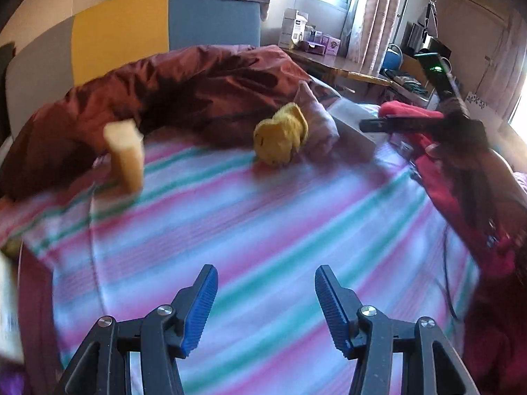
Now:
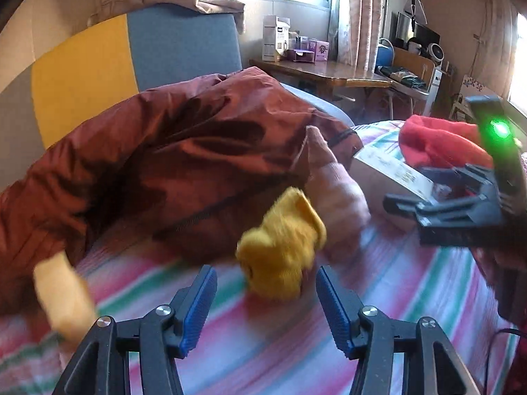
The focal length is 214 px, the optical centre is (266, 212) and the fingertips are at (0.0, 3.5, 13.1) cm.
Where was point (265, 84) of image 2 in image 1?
[281, 56]
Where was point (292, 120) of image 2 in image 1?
[295, 80]
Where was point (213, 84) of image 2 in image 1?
[247, 50]
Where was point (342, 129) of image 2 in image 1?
[330, 93]
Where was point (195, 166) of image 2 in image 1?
[233, 91]
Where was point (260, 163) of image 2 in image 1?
[271, 101]
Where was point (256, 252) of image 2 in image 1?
[267, 128]
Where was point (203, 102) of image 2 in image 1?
[242, 58]
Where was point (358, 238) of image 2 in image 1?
[327, 142]
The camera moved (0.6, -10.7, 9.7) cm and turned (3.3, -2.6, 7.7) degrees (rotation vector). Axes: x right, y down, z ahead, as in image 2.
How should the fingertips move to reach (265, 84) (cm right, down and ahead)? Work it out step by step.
In image 1: (281, 56)
Lens distortion: too large to triangulate
Depth ≈ 21.3 cm
Right of the camera ≈ -0.1 cm
Down from the camera ≈ -14.6 cm
Offset = (right, down, depth) − fingertips = (-0.1, -14.6, 21.3) − (0.0, 3.5, 13.1) = (-0.1, -18.1, 8.2) cm
Between the fingers? no
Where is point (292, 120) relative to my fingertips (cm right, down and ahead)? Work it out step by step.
In image 1: (295, 80)
Lens distortion: too large to triangulate
Depth ≈ 21.9 cm
Right of the camera ≈ 2.9 cm
Down from the camera ≈ -10.0 cm
Offset = (right, down, depth) − fingertips = (2.9, -10.0, 21.9) − (0.0, 3.5, 13.1) = (2.9, -13.5, 8.8) cm
Between the fingers? no
